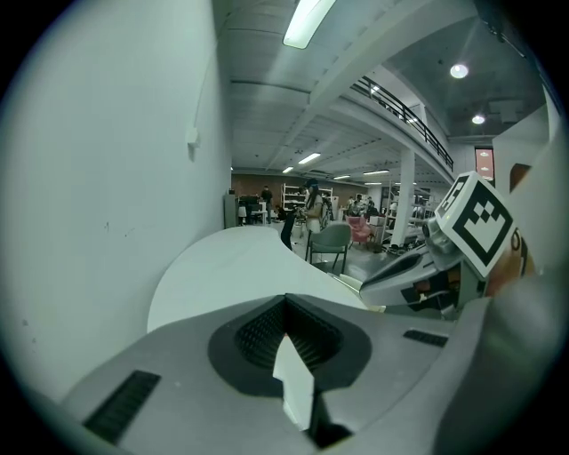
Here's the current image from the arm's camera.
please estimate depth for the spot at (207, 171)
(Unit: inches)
36.1 inches
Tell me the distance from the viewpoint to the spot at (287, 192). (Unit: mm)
4720 millimetres
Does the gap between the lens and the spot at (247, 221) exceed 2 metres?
yep
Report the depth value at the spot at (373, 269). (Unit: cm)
188.2 centimetres
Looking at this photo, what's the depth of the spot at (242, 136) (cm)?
282.1 centimetres
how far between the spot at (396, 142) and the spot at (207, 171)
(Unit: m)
3.341 metres
